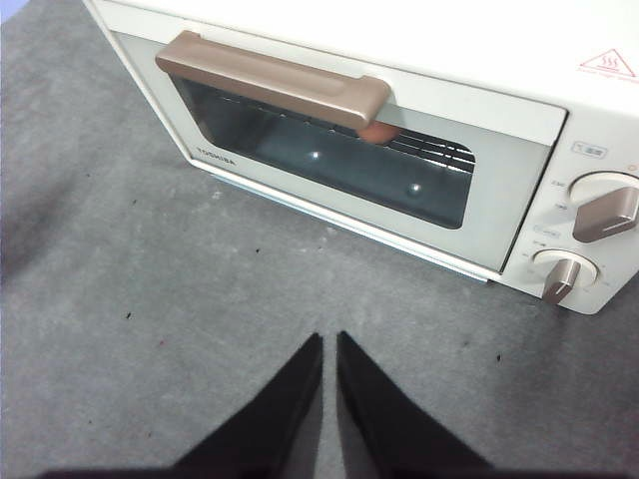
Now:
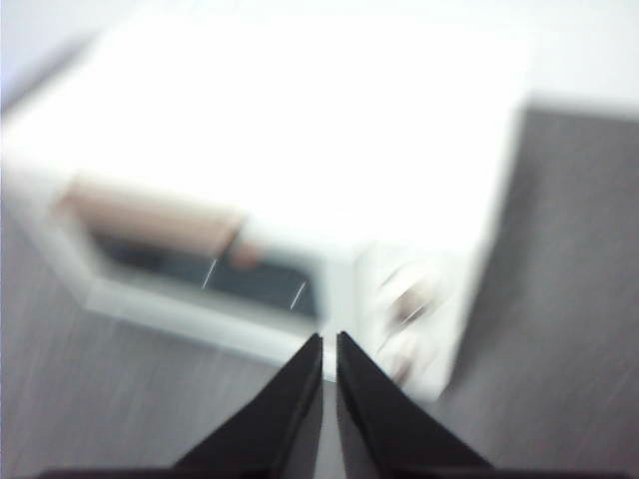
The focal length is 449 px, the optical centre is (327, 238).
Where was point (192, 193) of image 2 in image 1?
[335, 36]
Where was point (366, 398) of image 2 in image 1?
on the gripper
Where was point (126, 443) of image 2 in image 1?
[234, 308]
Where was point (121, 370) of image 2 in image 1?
[227, 237]
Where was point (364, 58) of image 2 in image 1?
out of view
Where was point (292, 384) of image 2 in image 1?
on the gripper
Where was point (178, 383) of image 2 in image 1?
[284, 257]
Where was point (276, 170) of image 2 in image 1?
[446, 9]
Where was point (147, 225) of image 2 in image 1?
[278, 76]
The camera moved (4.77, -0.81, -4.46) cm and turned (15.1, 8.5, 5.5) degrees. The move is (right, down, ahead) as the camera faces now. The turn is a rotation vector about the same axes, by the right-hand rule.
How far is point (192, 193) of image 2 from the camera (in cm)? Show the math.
In image 1: (335, 36)
Lens distortion: small
Without the rotation = (335, 36) rotated by (-15.1, -8.5, -5.5) degrees = (257, 168)
Disparity in x = 257 - 192 = 65 px
Pixels from centre = 257 - 327 = -70 px
Depth = (focal length * move right - pixels from centre * move ahead) / disparity = (449 * 4.77 - (-70) * (-4.46)) / 65 = (2141.73 - 312.2) / 65 = 1829.53 / 65 = 28.1 cm
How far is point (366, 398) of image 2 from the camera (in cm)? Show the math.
In image 1: it moves with the camera, so can't triangulate
Depth by eye: about 8.5 cm
